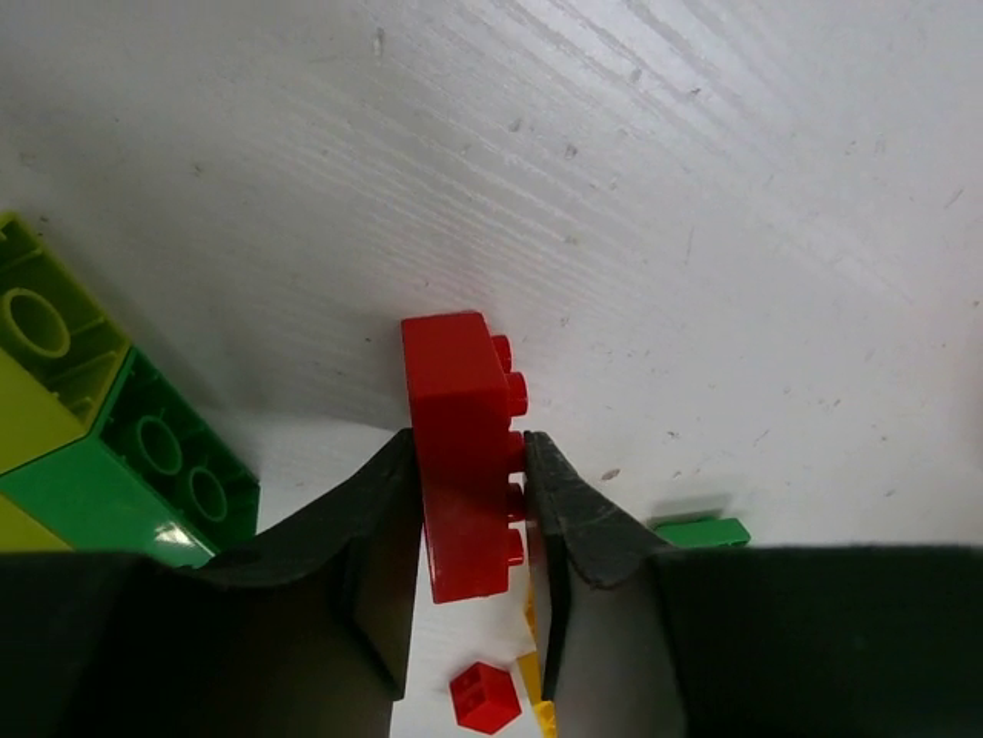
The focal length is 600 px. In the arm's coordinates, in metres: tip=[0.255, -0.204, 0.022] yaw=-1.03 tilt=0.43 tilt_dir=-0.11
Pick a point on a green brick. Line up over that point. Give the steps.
Green brick: pixel (63, 352)
Going straight down, the gripper lands at: (472, 443)
Gap right in the picture ≈ -0.073 m
Gap up in the picture ≈ 0.043 m
Picture right, in the arm's axes = (cos(yaw), sin(yaw)) = (cos(-1.03), sin(-1.03)) = (0.515, -0.857)
Picture up, in the arm's axes = (-sin(yaw), cos(yaw)) = (0.857, 0.515)
Move = gap right × picture right + gap up × picture up = -0.073 × (0.515, -0.857) + 0.043 × (0.857, 0.515) = (-0.001, 0.085) m
Target = tip + move = (0.255, -0.204) + (-0.001, 0.085) = (0.254, -0.119) m
Length of the move = √((-0.001)² + 0.085²) = 0.085 m
Lined up to begin with (within 0.02 m)? 0.085 ≥ 0.02, so no
